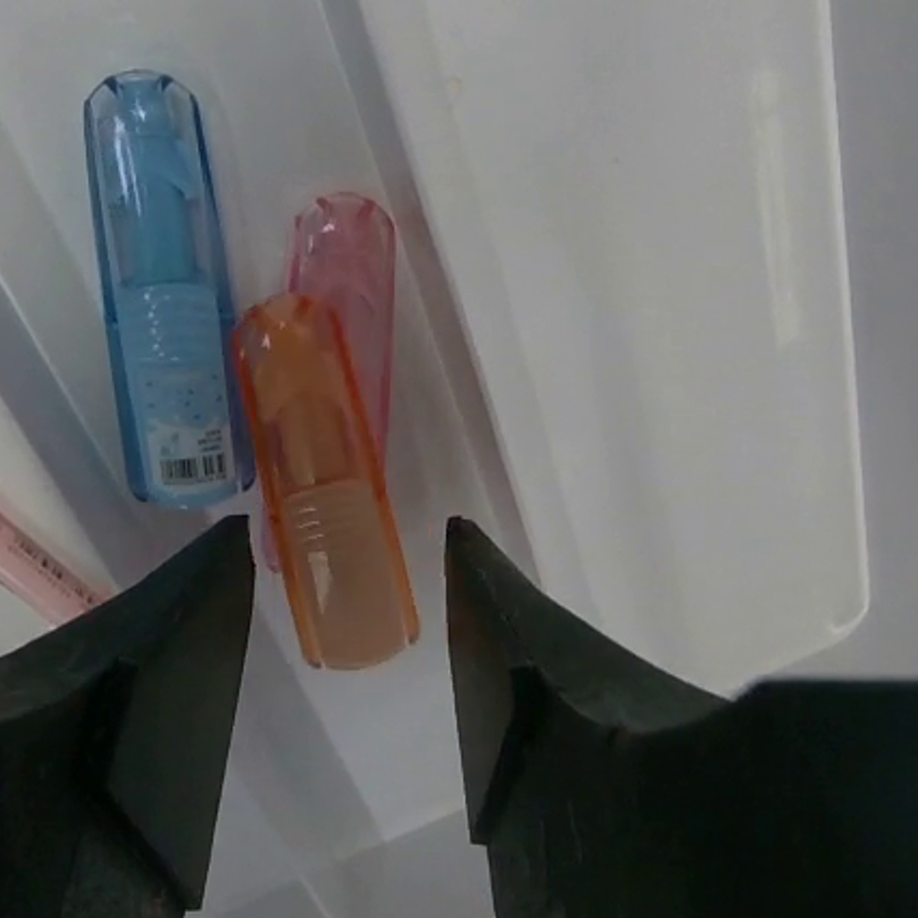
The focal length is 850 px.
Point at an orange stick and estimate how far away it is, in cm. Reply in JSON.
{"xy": [324, 498], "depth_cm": 17.0}
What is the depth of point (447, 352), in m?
0.19
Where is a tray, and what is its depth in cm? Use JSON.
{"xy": [641, 240], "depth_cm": 18.8}
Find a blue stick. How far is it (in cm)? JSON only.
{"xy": [162, 304], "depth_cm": 15.8}
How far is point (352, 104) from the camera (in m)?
0.16
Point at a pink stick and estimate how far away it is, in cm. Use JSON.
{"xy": [343, 261], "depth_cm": 16.5}
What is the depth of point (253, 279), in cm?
17.3
